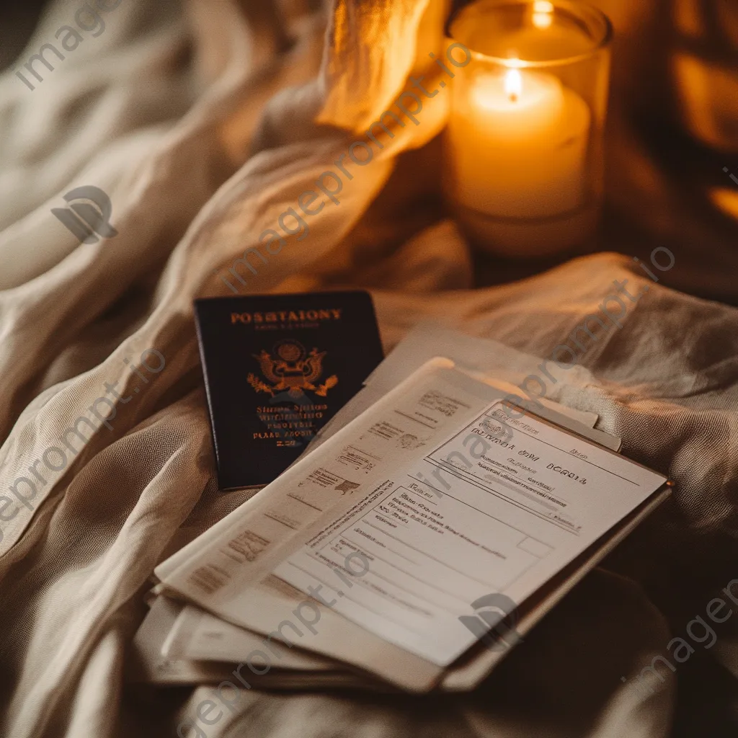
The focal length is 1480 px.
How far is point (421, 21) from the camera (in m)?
0.872
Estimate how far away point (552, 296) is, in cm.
84.8
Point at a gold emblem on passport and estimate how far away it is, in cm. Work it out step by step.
Position in the image: (290, 370)
Edges: (249, 372), (337, 377)
Size in pixels = sqrt((337 - 249)^2 + (377 - 372)^2) = 88 px
True size: about 4.8 cm
Depth = focal length * true size / size in pixels = 1480 * 4.8 / 88 = 80.7 cm
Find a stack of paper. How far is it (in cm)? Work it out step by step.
Position in the image: (402, 536)
Edges: (140, 658), (616, 440)
Size in pixels = sqrt((616 - 140)^2 + (658 - 440)^2) = 524 px
True size: about 24.4 cm
Depth = focal length * true size / size in pixels = 1480 * 24.4 / 524 = 68.9 cm
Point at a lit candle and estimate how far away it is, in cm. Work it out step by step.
Position in the image: (519, 145)
Edges: (509, 60), (528, 217)
Size in pixels = sqrt((528 - 509)^2 + (217 - 60)^2) = 158 px
True size: about 9.5 cm
Depth = focal length * true size / size in pixels = 1480 * 9.5 / 158 = 89.0 cm
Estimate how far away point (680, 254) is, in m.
0.911
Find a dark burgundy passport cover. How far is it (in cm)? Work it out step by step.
Position in the image: (280, 374)
Edges: (218, 485), (339, 293)
Size in pixels = sqrt((339 - 218)^2 + (485 - 293)^2) = 227 px
True size: about 12.3 cm
Depth = focal length * true size / size in pixels = 1480 * 12.3 / 227 = 80.2 cm
